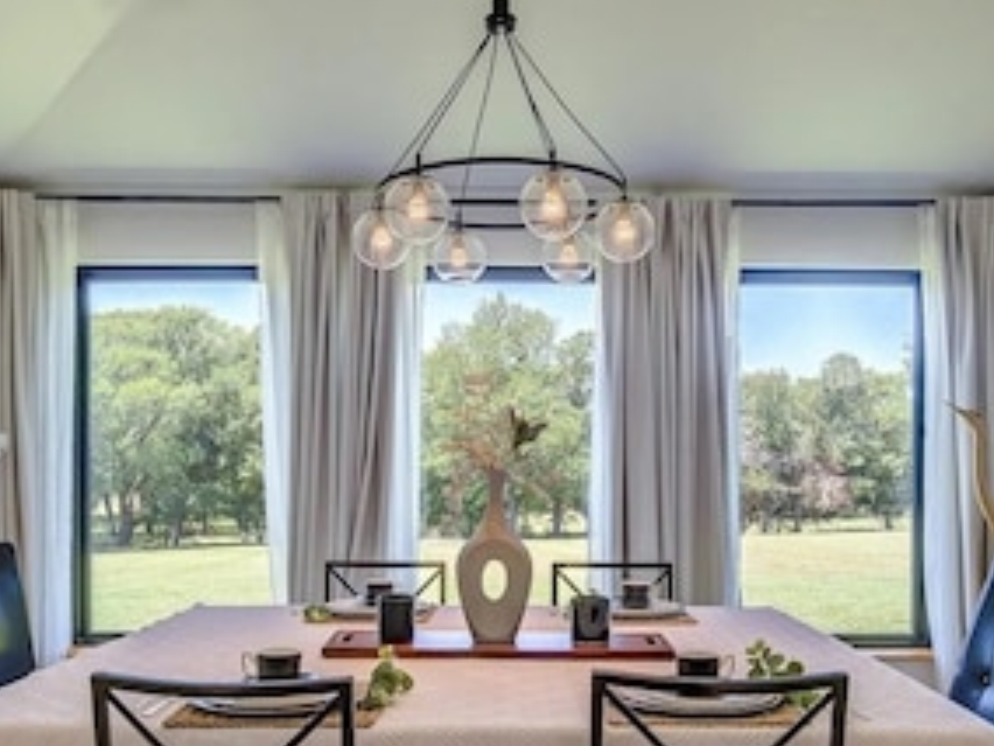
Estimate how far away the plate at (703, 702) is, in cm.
195.2
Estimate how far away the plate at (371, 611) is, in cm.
303.8
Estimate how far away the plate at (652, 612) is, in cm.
301.4
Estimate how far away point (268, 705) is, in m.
1.884
